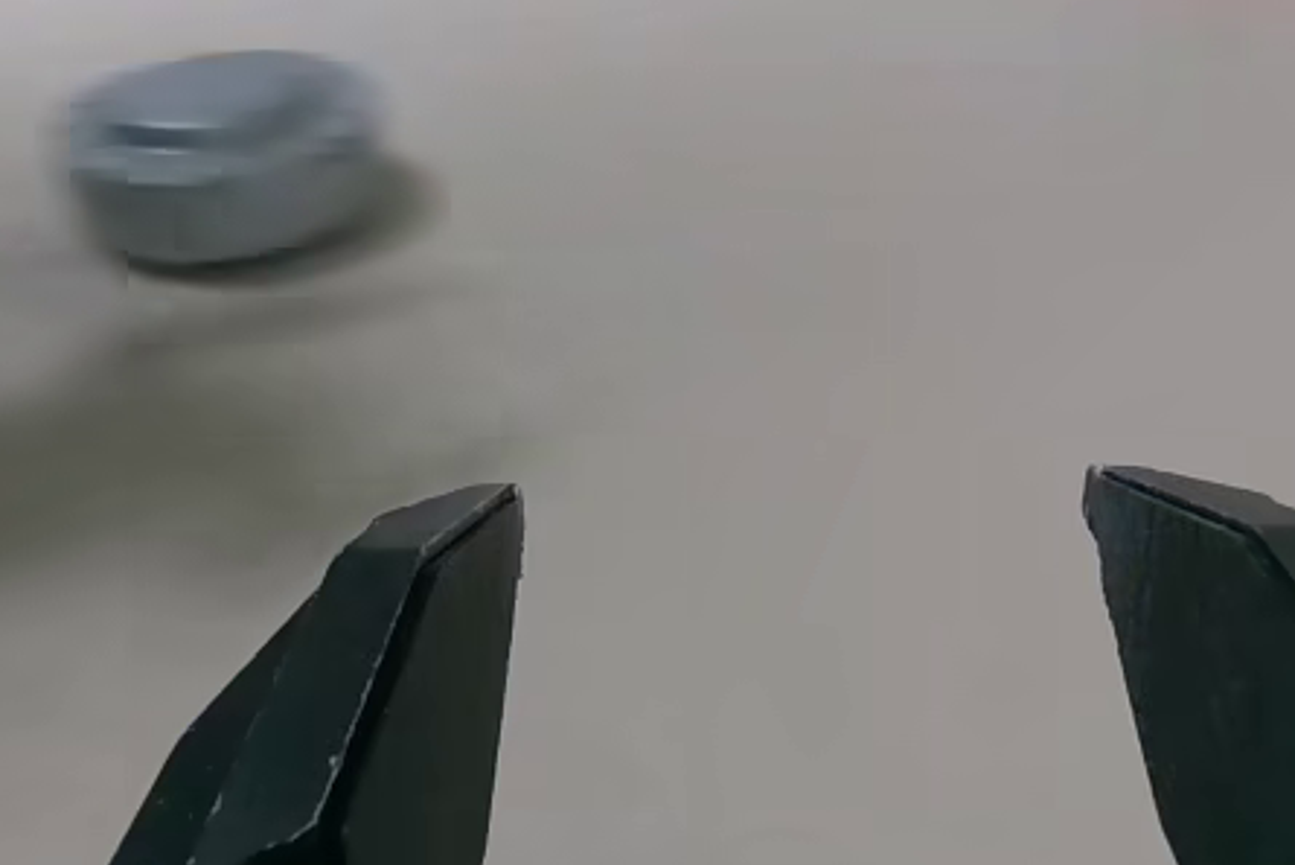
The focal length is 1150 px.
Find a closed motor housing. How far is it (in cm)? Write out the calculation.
Pixel: (225, 158)
Edges: (71, 184), (381, 133)
Size in the image = √((381 - 71)² + (184 - 133)²) = 314 px
Actual size ≈ 8.6 cm
Depth = focal length × actual size / size in the image = 1150 × 8.6 / 314 = 31.5 cm
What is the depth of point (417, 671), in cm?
7.2
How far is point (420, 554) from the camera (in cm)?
7.8
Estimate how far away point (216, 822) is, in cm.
6.1
